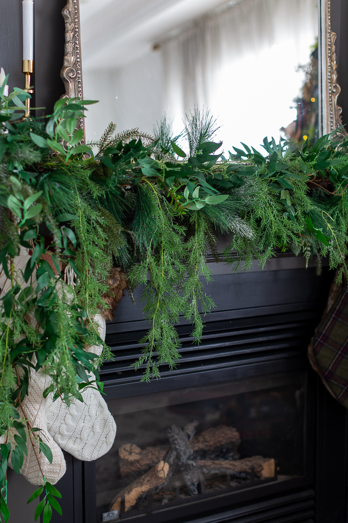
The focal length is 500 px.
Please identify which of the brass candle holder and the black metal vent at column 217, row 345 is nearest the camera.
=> the brass candle holder
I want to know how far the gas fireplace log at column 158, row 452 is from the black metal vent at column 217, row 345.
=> 0.33 m
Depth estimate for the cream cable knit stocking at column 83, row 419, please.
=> 1.11 m
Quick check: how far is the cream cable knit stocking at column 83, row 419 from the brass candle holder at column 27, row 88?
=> 0.72 m
